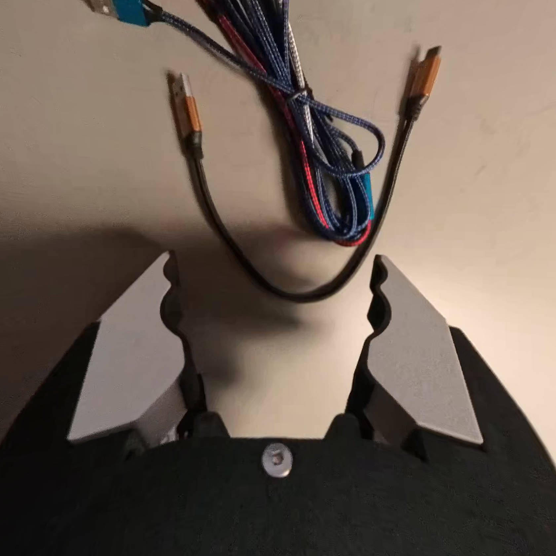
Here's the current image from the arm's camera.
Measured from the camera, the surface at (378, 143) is 153 millimetres away.
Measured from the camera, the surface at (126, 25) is 145 millimetres away.
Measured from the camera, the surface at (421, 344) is 82 millimetres away.
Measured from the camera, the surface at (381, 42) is 159 millimetres away.
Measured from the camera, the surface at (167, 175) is 155 millimetres away.
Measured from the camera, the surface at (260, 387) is 172 millimetres away.
